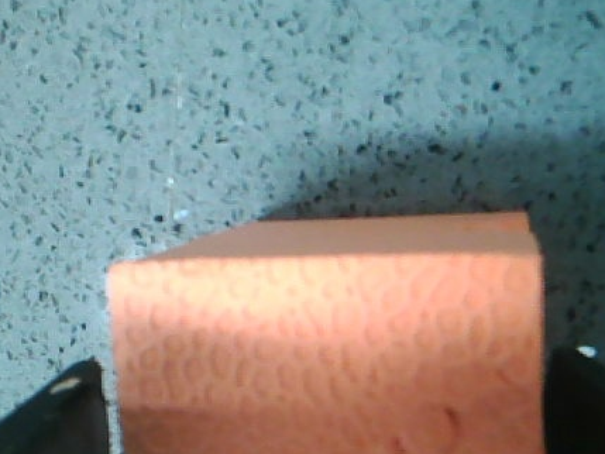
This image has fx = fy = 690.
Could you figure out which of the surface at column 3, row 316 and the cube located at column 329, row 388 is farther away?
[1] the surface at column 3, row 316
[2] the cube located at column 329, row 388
[1] the surface at column 3, row 316
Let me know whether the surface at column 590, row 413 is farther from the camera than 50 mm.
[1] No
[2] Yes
[2] Yes
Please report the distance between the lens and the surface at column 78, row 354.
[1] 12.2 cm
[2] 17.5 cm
[2] 17.5 cm
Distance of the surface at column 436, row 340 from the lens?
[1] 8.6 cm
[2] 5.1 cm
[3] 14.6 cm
[1] 8.6 cm
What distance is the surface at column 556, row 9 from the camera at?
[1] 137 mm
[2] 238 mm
[1] 137 mm
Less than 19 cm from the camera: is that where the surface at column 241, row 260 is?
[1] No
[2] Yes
[2] Yes
